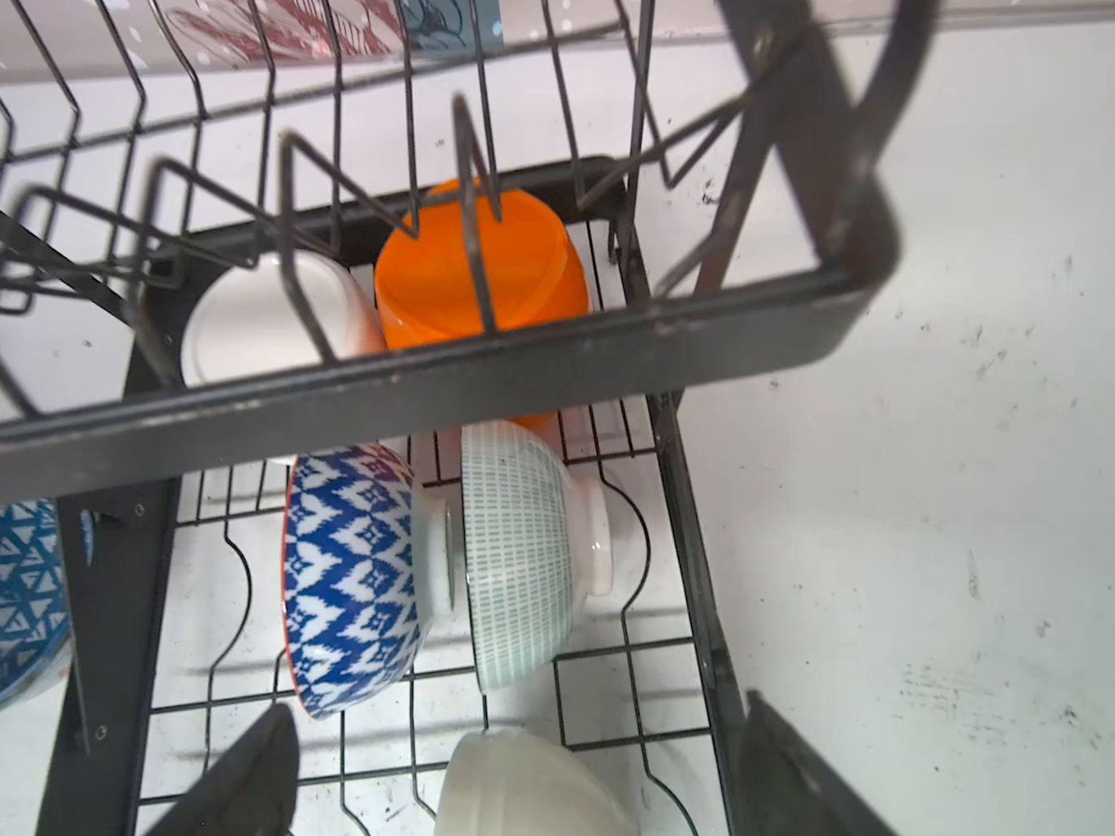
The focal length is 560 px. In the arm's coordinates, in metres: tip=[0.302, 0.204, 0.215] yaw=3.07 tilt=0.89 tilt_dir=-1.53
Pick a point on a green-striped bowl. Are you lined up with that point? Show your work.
Green-striped bowl: at (516, 552)
Going straight down, the gripper lands at: (568, 693)
Error right in the image ≈ -0.012 m
Error up in the image ≈ 0.046 m
Image right, in the arm's axes = (cos(yaw), sin(yaw)) = (cos(3.07), sin(3.07)) = (-0.997, 0.072)
Image up, in the arm's axes = (-sin(yaw), cos(yaw)) = (-0.072, -0.997)
Move = error right × image right + error up × image up = -0.012 × (-0.997, 0.072) + 0.046 × (-0.072, -0.997) = (0.009, -0.047) m
Goal = tip + move = (0.302, 0.204) + (0.009, -0.047) = (0.311, 0.157) m
Length of the move = √(0.009² + (-0.047)²) = 0.048 m
Lined up (within 0.02 m)? 0.048 ≥ 0.02, so no
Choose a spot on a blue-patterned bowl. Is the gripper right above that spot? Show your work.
Blue-patterned bowl: at (349, 579)
Going straight down, the gripper lands at: (568, 693)
Error right in the image ≈ -0.074 m
Error up in the image ≈ 0.039 m
Image right, in the arm's axes = (cos(yaw), sin(yaw)) = (cos(3.07), sin(3.07)) = (-0.997, 0.072)
Image up, in the arm's axes = (-sin(yaw), cos(yaw)) = (-0.072, -0.997)
Move = error right × image right + error up × image up = -0.074 × (-0.997, 0.072) + 0.039 × (-0.072, -0.997) = (0.071, -0.044) m
Goal = tip + move = (0.302, 0.204) + (0.071, -0.044) = (0.373, 0.160) m
Length of the move = √(0.071² + (-0.044)²) = 0.084 m
Lined up (within 0.02 m)? 0.084 ≥ 0.02, so no
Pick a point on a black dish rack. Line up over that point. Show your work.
Black dish rack: at (333, 407)
Going straight down, the gripper lands at: (568, 693)
Error right in the image ≈ -0.020 m
Error up in the image ≈ 0.041 m
Image right, in the arm's axes = (cos(yaw), sin(yaw)) = (cos(3.07), sin(3.07)) = (-0.997, 0.072)
Image up, in the arm's axes = (-sin(yaw), cos(yaw)) = (-0.072, -0.997)
Move = error right × image right + error up × image up = -0.020 × (-0.997, 0.072) + 0.041 × (-0.072, -0.997) = (0.017, -0.042) m
Goal = tip + move = (0.302, 0.204) + (0.017, -0.042) = (0.319, 0.162) m
Length of the move = √(0.017² + (-0.042)²) = 0.045 m
Lined up before the move (within 0.02 m)? 0.045 ≥ 0.02, so no
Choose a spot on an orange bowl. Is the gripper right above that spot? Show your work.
Orange bowl: at (529, 273)
Going straight down, the gripper lands at: (568, 693)
Error right in the image ≈ -0.007 m
Error up in the image ≈ 0.164 m
Image right, in the arm's axes = (cos(yaw), sin(yaw)) = (cos(3.07), sin(3.07)) = (-0.997, 0.072)
Image up, in the arm's axes = (-sin(yaw), cos(yaw)) = (-0.072, -0.997)
Move = error right × image right + error up × image up = -0.007 × (-0.997, 0.072) + 0.164 × (-0.072, -0.997) = (-0.005, -0.164) m
Goal = tip + move = (0.302, 0.204) + (-0.005, -0.164) = (0.297, 0.040) m
Length of the move = √((-0.005)² + (-0.164)²) = 0.164 m
Lined up (within 0.02 m)? 0.164 ≥ 0.02, so no
